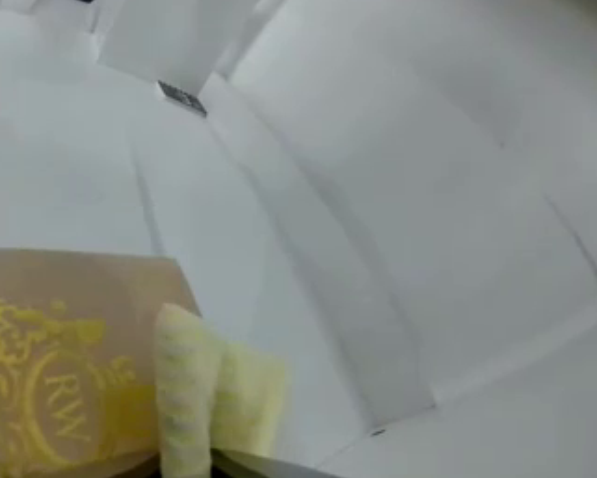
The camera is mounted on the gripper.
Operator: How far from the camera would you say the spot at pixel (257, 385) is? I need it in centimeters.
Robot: 10.5cm.
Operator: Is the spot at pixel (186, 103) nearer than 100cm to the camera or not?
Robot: Yep.
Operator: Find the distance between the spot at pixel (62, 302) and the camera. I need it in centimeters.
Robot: 9.1cm.
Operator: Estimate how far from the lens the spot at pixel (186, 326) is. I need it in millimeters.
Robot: 88mm.
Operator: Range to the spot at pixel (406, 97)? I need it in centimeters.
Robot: 36.3cm.
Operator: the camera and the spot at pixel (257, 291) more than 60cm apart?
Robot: Nope.
